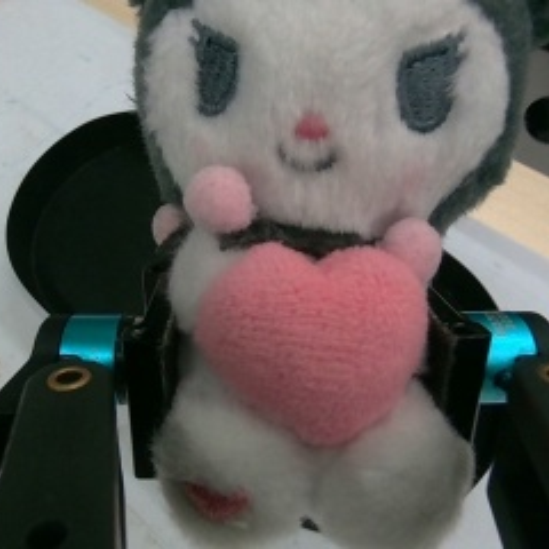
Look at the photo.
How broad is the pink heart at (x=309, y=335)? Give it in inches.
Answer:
1.2 inches
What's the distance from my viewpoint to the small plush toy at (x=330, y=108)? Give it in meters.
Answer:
0.065 meters
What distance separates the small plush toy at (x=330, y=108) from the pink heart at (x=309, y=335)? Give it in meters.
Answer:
0.030 meters
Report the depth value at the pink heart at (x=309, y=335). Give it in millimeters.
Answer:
63 millimeters
